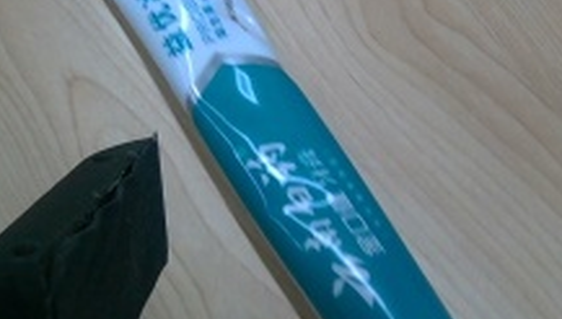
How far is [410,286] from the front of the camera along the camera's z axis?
15.3 centimetres

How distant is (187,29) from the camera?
0.573 ft

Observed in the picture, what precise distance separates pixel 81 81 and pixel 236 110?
0.055 meters

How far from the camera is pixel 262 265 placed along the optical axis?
17.5 cm

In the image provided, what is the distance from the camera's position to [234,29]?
0.586ft

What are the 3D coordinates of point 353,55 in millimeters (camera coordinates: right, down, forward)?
(26, -37, 197)

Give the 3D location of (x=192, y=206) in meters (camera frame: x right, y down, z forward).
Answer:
(-0.027, 0.014, 0.178)

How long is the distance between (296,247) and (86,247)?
0.294 feet

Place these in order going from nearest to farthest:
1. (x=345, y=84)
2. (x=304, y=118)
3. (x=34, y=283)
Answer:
1. (x=34, y=283)
2. (x=304, y=118)
3. (x=345, y=84)

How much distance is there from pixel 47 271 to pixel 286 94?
11.4cm

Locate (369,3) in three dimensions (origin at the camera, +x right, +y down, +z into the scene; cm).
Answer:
(3.3, -5.7, 20.3)

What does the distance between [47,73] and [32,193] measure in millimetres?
39

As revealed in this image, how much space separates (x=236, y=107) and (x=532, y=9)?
0.126 meters

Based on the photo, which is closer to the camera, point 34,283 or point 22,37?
point 34,283

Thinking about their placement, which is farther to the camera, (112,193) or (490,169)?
(490,169)

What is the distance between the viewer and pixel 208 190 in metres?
0.180

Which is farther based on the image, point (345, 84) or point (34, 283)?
point (345, 84)

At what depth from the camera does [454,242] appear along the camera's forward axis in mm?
182

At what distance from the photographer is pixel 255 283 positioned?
17.3cm

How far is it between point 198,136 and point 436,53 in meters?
0.090

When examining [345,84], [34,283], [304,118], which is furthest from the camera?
[345,84]

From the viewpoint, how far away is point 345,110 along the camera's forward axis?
19.1cm

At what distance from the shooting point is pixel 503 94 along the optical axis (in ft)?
0.649
